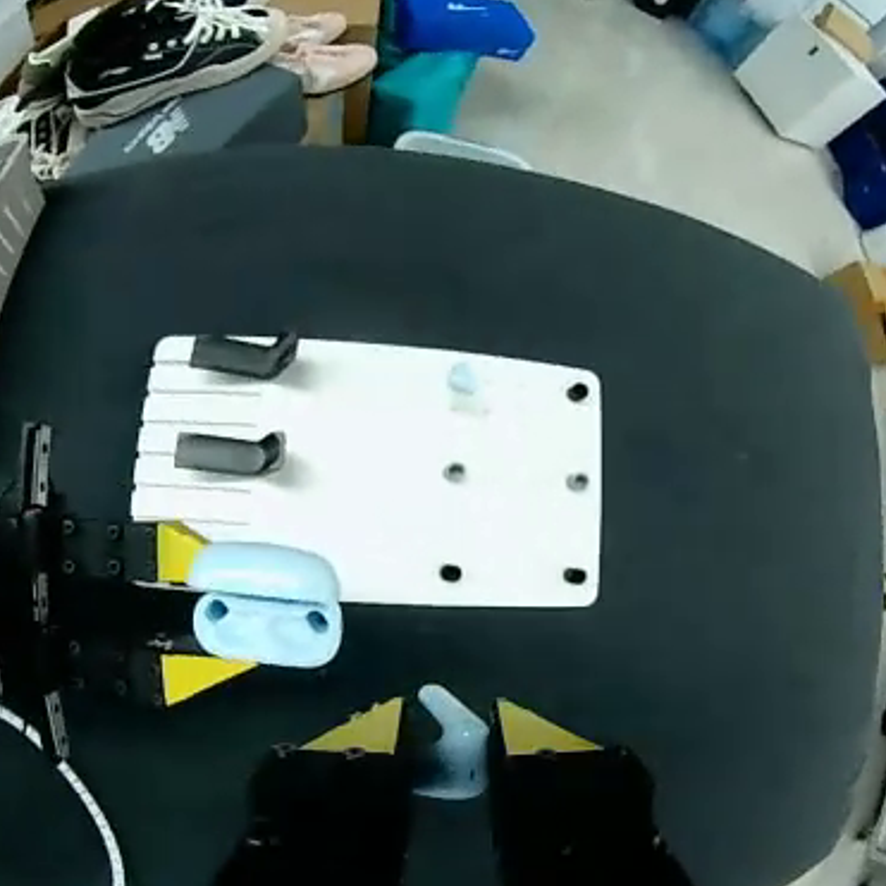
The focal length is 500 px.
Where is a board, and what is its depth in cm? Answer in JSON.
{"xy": [373, 514], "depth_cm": 29.5}
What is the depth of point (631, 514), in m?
0.34
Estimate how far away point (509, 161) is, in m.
0.95
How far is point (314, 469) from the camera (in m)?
0.29
